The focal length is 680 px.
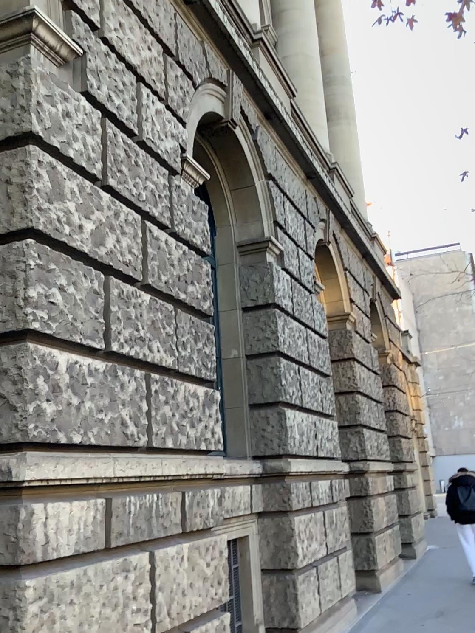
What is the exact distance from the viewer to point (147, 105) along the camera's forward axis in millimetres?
4641

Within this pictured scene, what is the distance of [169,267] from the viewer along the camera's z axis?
15.0ft

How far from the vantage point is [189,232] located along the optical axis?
16.3 feet

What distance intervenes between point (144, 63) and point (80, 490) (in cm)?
299

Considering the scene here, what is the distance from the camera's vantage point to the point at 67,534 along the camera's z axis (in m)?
3.18

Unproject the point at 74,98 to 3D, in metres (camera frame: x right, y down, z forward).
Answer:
(-0.91, -1.22, 3.72)

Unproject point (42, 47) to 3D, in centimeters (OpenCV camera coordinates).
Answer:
(-103, -142, 351)

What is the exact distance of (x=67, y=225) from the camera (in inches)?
138

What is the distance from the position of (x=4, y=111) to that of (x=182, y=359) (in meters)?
1.93

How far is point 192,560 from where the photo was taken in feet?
14.3

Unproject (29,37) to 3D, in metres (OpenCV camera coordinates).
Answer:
(-1.10, -1.48, 3.53)

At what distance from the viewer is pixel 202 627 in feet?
14.1

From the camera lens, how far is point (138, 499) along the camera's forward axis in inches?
148

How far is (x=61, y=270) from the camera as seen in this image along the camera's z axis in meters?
3.43
